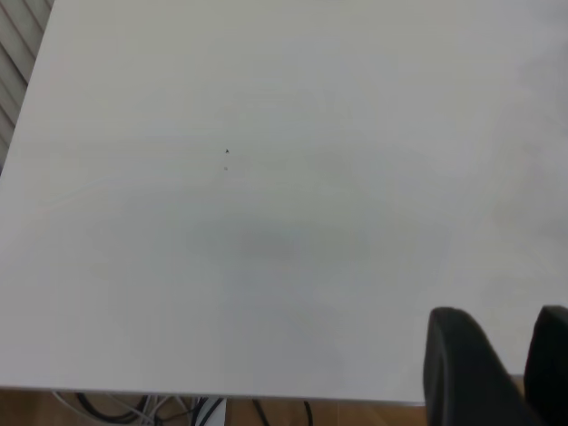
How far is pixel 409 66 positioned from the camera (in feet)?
1.95

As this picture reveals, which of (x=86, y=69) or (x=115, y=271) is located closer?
(x=115, y=271)

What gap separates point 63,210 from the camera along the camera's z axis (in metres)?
0.52

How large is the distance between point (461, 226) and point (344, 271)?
0.12 m

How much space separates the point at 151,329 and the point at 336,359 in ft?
0.52

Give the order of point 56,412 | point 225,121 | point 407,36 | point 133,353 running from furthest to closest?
point 56,412, point 407,36, point 225,121, point 133,353

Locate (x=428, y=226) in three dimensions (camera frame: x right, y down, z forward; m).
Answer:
(0.132, 0.012, 0.508)

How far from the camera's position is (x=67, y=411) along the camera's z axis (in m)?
1.29

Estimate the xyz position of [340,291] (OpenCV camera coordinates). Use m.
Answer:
(0.049, 0.068, 0.482)

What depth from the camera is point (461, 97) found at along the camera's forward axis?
0.57 m

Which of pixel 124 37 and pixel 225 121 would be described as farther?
pixel 124 37

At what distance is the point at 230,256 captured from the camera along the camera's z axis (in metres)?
0.50

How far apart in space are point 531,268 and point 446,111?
17.9 cm

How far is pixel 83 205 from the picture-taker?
20.72 inches

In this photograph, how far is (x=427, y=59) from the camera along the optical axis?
597 mm

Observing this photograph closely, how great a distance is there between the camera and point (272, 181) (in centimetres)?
53.4

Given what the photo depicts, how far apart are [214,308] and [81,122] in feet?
0.80

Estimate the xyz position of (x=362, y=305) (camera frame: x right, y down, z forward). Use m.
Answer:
(0.067, 0.080, 0.476)

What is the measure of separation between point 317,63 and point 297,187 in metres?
0.15

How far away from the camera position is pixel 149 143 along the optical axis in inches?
21.90

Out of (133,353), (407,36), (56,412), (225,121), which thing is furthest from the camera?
(56,412)

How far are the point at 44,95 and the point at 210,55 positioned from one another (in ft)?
0.58

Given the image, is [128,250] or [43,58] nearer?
[128,250]
